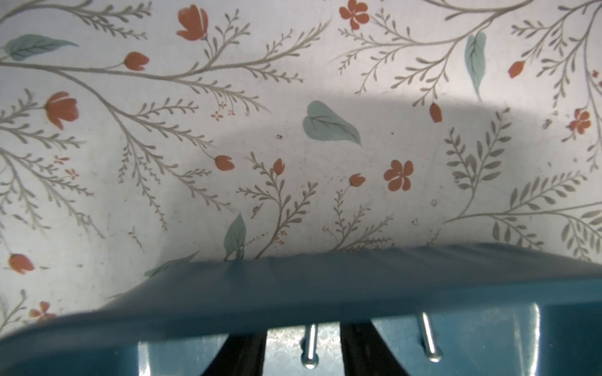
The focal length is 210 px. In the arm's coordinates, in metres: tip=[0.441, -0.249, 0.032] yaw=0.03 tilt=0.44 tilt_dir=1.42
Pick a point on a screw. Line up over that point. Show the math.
Screw: at (309, 346)
Going straight down, the gripper lands at: (297, 289)
Offset right in the image ~ 0.007 m
Offset up in the image ~ -0.029 m
Image right, in the arm's axes = (cos(yaw), sin(yaw)) = (cos(0.03), sin(0.03)) = (1.000, 0.030)
Image up, in the arm's axes = (-sin(yaw), cos(yaw)) = (-0.030, 1.000)
Move = offset right * image right + offset up * image up = 0.007 * (1.000, 0.030) + (-0.029) * (-0.030, 1.000) = (0.008, -0.029) m
Goal = tip + move = (0.441, -0.249) + (0.008, -0.029) = (0.449, -0.278) m
Length of the move = sqrt(0.008**2 + (-0.029)**2) = 0.030 m
Lined up before the move (within 0.02 m)? 0.030 >= 0.02, so no
